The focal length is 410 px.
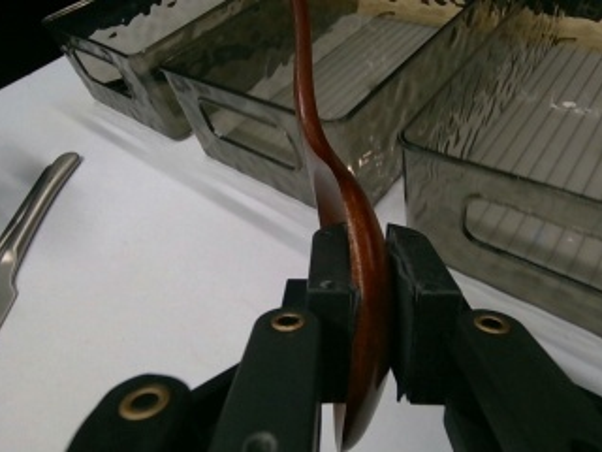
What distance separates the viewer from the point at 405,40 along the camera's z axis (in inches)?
14.61

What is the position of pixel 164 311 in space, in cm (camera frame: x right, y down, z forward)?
(-7.7, 4.9, 23.8)

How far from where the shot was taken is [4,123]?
1.424 ft

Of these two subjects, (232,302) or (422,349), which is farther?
(232,302)

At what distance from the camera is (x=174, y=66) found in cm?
27.8

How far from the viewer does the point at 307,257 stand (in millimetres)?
239

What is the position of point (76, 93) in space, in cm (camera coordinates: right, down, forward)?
(-23.7, -14.1, 44.6)

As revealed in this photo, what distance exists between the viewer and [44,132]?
1.326 ft

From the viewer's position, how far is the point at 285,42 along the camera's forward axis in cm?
34.2

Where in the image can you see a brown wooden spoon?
(309, 104)

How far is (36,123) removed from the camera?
0.42 m

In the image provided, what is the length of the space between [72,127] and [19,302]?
197 mm

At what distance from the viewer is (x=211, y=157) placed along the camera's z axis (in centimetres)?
32.1

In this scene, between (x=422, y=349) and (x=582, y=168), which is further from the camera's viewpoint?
(x=582, y=168)

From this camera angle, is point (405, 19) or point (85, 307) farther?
point (405, 19)

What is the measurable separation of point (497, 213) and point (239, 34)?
0.22 m

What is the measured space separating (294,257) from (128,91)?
212mm

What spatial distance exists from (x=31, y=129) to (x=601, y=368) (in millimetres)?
490
